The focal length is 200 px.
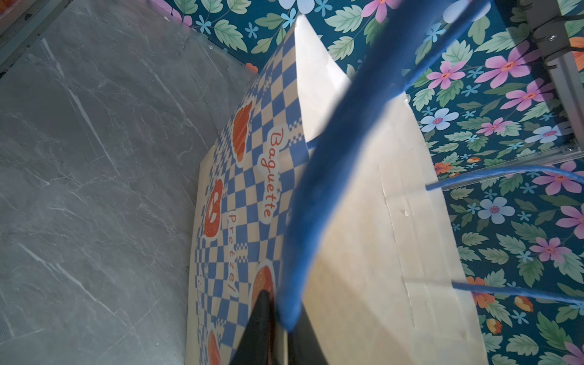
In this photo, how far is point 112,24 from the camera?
0.345 m

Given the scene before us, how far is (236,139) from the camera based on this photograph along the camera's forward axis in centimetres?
15.2

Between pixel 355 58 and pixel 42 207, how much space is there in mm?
575

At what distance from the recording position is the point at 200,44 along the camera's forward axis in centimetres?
43.5

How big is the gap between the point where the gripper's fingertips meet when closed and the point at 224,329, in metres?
0.059

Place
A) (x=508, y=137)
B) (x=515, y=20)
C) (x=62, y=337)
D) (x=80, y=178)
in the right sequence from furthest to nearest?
1. (x=508, y=137)
2. (x=515, y=20)
3. (x=80, y=178)
4. (x=62, y=337)

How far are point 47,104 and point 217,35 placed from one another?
320mm

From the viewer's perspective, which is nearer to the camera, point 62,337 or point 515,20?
point 62,337

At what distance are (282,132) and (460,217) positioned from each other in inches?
39.90

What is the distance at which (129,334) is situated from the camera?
251 millimetres

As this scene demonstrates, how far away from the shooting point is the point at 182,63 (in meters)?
0.396

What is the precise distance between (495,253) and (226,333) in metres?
0.978

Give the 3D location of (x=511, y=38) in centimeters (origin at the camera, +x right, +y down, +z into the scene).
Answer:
(44.0, -26.1, 39.2)

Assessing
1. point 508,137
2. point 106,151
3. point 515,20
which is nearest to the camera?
point 106,151

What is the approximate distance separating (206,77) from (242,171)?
0.369 m

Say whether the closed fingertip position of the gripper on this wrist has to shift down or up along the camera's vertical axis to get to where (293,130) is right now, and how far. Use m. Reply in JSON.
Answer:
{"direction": "up", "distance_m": 0.075}

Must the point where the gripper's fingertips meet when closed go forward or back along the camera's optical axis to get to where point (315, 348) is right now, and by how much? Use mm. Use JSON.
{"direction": "back", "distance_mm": 33}

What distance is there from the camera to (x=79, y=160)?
272mm

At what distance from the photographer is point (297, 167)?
0.092 meters

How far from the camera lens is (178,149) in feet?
1.130

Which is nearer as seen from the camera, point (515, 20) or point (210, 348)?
point (210, 348)

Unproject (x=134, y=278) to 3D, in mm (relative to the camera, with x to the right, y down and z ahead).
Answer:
(-195, 117, 268)

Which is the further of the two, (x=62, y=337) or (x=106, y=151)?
(x=106, y=151)

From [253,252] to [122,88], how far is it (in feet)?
1.199

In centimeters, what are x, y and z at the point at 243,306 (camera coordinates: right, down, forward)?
(-2.2, 6.3, 11.1)

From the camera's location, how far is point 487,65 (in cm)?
44.3

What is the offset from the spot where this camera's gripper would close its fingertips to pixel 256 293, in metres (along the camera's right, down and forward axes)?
(-0.012, 0.000, 0.007)
